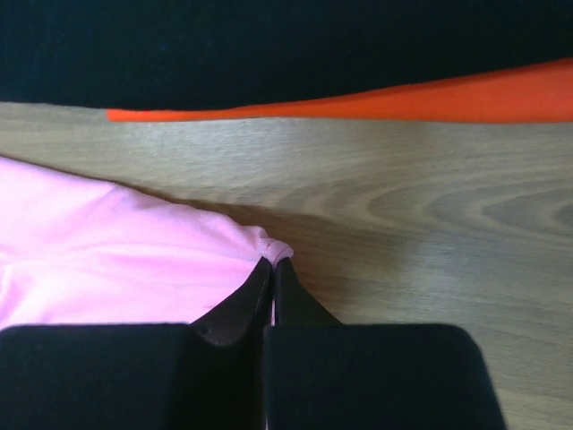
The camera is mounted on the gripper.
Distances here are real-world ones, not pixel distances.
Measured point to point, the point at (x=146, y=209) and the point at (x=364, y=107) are 12.4 centimeters apart.
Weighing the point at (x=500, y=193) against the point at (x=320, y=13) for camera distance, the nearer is the point at (x=320, y=13).
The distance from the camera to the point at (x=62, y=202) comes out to 20.6 centimeters.
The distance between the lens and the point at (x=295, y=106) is 14.6 centimeters.
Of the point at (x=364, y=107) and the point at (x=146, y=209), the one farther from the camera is the point at (x=146, y=209).
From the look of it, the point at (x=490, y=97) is 12.5 centimeters from the camera.
